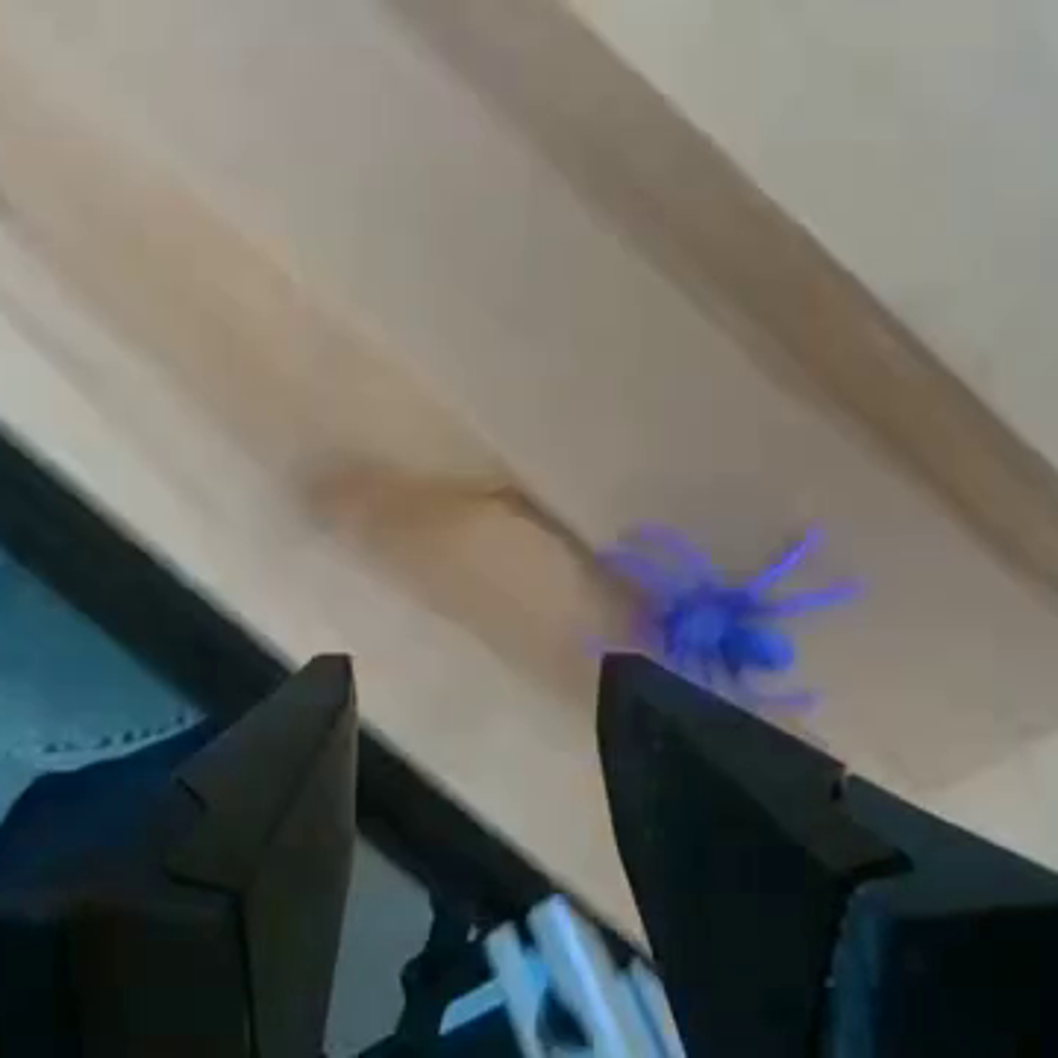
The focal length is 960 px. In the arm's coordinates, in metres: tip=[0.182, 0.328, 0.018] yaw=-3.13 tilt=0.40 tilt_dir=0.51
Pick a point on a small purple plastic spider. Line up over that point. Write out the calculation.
Small purple plastic spider: at (706, 630)
Spot straight below the gripper: (541, 572)
Offset right in the image ≈ 0.022 m
Offset up in the image ≈ -0.004 m
Image right, in the arm's axes = (cos(yaw), sin(yaw)) = (cos(-3.13), sin(-3.13)) = (-1.000, -0.012)
Image up, in the arm's axes = (-sin(yaw), cos(yaw)) = (0.012, -1.000)
Move = offset right × image right + offset up × image up = 0.022 × (-1.000, -0.012) + (-0.004) × (0.012, -1.000) = (-0.022, 0.004) m
New position = tip + move = (0.182, 0.328) + (-0.022, 0.004) = (0.160, 0.332) m
Distance to move = √((-0.022)² + 0.004²) = 0.022 m
Lined up before moving (within 0.02 m)? 0.022 ≥ 0.02, so no
